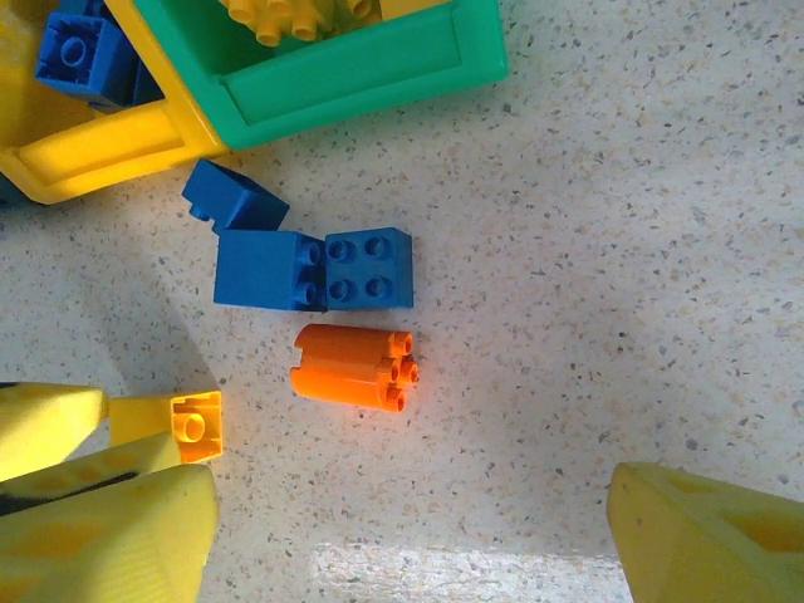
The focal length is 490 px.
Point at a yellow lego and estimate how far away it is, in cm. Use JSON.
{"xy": [189, 415], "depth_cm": 22.3}
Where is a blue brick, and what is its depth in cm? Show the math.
Location: (369, 263)
Endpoints: (326, 270), (411, 267)
Span in the image = sqrt((411 - 326)^2 + (270 - 267)^2) = 85 px
Physical span ≈ 3.5 cm
Depth = focal length * physical span / span in the image = 490 * 3.5 / 85 = 20.2 cm
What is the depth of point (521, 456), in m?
0.19
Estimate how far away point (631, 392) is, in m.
0.18
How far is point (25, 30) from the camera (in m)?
0.24
